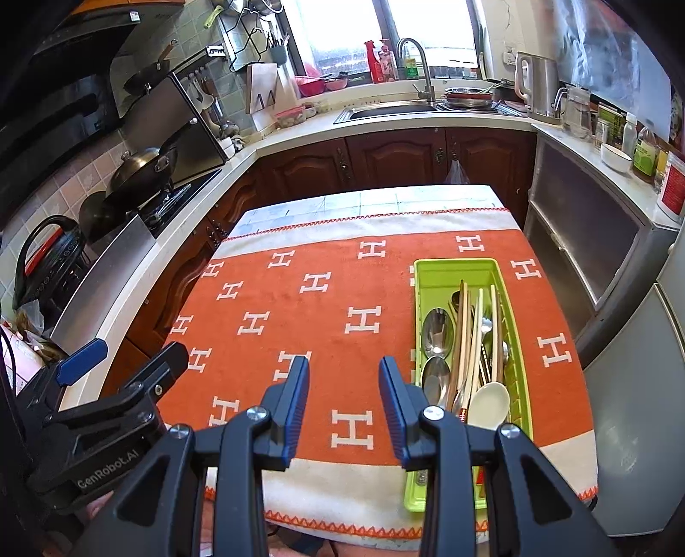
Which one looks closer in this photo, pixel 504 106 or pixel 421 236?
pixel 421 236

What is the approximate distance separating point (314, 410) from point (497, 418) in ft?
0.660

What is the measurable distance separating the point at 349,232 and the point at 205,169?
0.779m

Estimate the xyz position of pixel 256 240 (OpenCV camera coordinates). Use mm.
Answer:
(-195, -124, 561)

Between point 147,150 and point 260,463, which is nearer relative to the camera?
point 260,463

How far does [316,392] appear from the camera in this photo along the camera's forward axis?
0.298 metres

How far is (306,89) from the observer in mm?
1088

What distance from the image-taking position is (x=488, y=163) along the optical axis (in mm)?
789

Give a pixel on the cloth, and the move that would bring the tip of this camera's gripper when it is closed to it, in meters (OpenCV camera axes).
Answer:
(299,309), offset (-0.067, -0.016, 0.264)

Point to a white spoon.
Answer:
(490, 400)

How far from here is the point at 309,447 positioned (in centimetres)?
25.2

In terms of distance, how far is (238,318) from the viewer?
1.345ft

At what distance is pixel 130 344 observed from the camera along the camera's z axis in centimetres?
39.3

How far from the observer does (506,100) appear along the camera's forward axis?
2.653ft

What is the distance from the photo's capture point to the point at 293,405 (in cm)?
8.5

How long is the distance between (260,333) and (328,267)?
0.516 feet

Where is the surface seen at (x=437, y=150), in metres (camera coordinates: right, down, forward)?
(0.342, -0.524, 0.799)

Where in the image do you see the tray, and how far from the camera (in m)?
(453, 267), 0.335 m

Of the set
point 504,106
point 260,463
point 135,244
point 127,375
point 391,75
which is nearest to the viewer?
point 260,463

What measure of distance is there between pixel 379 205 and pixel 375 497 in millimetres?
533
